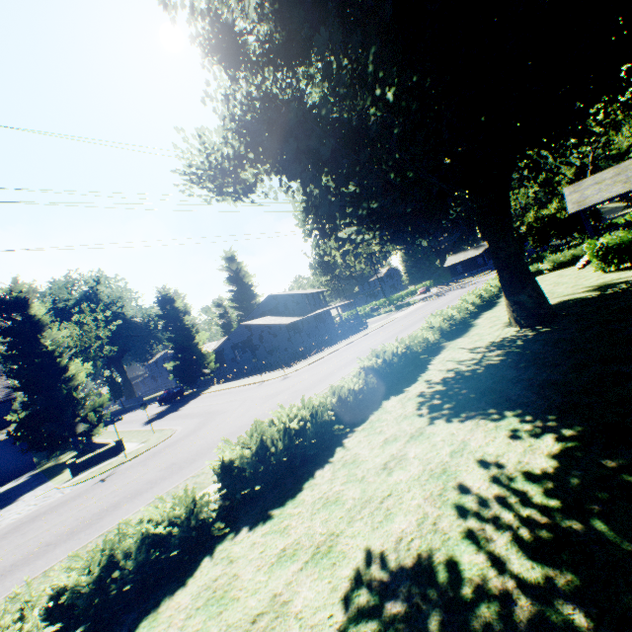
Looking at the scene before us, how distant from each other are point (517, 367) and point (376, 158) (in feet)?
27.1

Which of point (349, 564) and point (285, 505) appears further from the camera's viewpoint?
point (285, 505)

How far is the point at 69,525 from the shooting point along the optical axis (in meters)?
11.2

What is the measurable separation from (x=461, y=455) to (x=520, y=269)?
11.5 metres

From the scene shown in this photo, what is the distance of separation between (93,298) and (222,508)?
232 ft

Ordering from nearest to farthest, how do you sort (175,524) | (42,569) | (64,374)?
(175,524) < (42,569) < (64,374)

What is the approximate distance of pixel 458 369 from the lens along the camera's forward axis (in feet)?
40.6

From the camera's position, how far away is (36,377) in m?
25.6

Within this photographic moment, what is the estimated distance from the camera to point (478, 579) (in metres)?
4.06

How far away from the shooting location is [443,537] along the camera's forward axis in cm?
488

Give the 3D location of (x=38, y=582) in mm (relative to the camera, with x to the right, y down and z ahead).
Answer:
(-6955, 6659, 7906)

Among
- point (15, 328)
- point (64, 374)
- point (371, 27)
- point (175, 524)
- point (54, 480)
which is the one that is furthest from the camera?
point (64, 374)

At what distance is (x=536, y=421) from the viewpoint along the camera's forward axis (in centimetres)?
703

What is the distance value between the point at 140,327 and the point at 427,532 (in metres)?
73.7

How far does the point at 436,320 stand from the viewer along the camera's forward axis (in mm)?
18969

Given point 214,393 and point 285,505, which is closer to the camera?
point 285,505

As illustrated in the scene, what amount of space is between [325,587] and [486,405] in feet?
20.2

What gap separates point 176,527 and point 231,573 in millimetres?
1658

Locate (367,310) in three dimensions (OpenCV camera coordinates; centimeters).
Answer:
(1016, -106, 6191)

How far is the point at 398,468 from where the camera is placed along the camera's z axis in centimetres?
719

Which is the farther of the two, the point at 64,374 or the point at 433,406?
the point at 64,374

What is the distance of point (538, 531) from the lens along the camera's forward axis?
4.40 meters

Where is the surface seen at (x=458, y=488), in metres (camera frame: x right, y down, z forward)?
(2.64, 3.18, 5.84)
